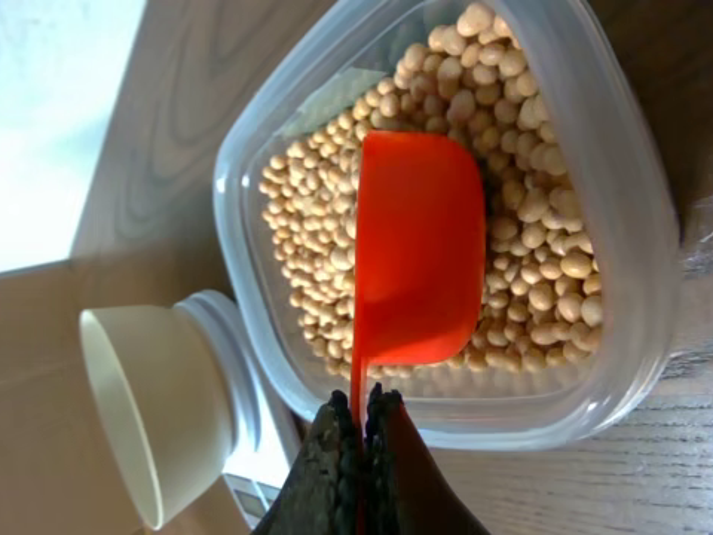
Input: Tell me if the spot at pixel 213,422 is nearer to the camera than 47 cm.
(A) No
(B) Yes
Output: B
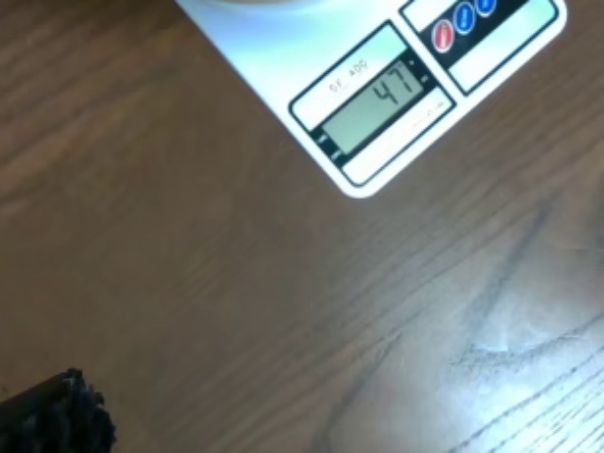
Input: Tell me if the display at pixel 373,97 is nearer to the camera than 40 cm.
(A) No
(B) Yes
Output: B
